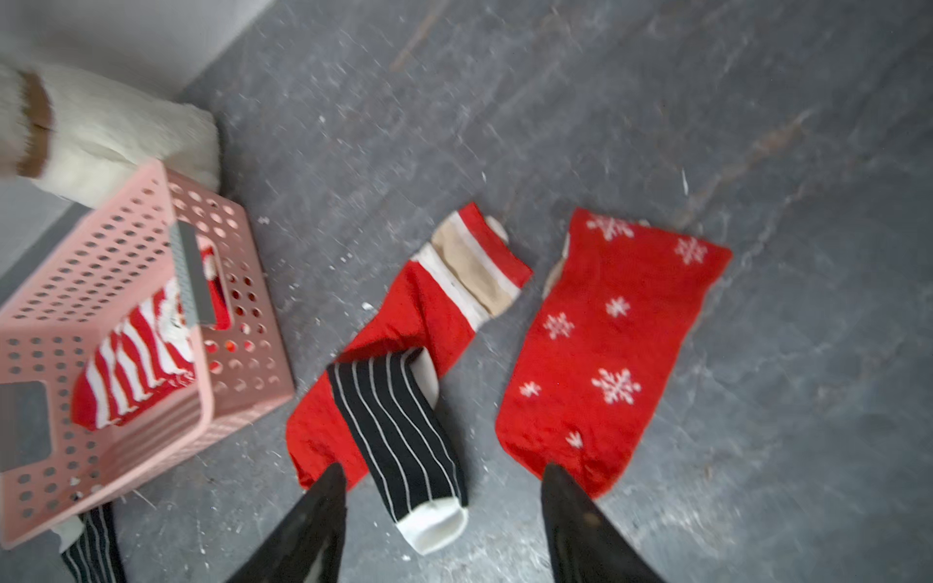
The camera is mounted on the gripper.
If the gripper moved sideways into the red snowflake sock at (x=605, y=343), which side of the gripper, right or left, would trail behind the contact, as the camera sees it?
left
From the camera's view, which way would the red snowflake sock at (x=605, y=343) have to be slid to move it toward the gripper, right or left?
left
